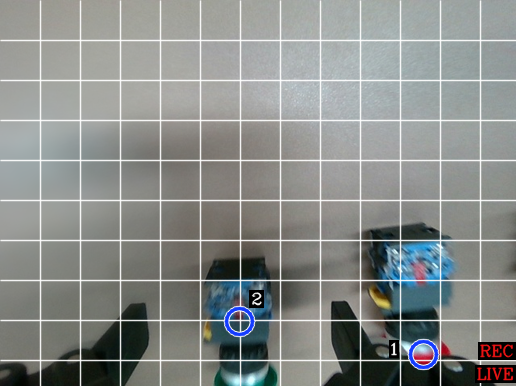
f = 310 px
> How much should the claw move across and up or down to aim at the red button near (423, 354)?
right by 10.0 cm, then down by 2.7 cm
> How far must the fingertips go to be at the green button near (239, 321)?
0.7 cm
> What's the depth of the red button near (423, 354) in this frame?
16.7 cm
